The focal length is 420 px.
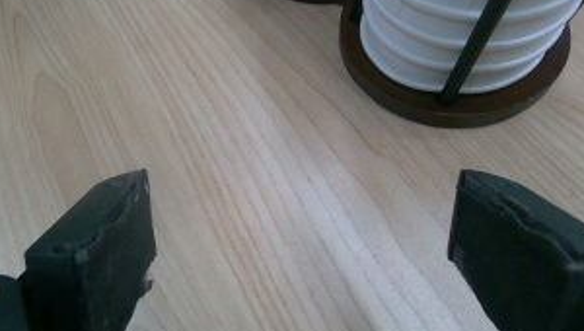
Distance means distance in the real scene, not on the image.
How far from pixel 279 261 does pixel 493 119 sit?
0.116m

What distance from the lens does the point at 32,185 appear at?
0.203m

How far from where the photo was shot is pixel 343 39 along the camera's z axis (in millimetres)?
218

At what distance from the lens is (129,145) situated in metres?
0.209

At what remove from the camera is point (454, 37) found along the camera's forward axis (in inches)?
6.52

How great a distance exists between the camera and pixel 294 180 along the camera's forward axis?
0.639 feet

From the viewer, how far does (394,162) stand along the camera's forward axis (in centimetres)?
19.5

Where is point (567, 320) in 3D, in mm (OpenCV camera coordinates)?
(43, 24, 68)

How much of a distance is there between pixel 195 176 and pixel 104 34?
117mm

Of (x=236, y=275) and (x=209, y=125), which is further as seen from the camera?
(x=209, y=125)

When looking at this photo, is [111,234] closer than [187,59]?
Yes

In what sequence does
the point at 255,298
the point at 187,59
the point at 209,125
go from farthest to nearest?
the point at 187,59
the point at 209,125
the point at 255,298

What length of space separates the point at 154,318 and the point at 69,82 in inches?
5.64

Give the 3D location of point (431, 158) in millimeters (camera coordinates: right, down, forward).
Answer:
(63, -3, 195)

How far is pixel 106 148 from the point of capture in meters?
0.210

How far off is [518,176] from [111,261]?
0.175 m

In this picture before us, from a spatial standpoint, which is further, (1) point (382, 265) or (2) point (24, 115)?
(2) point (24, 115)

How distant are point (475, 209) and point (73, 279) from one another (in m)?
0.078

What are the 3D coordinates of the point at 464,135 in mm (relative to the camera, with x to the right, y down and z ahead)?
(79, -14, 200)

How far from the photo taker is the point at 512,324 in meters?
0.080

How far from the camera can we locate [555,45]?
0.202 meters

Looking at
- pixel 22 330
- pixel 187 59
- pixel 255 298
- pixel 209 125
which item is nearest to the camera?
pixel 22 330

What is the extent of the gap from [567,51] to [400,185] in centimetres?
10.1
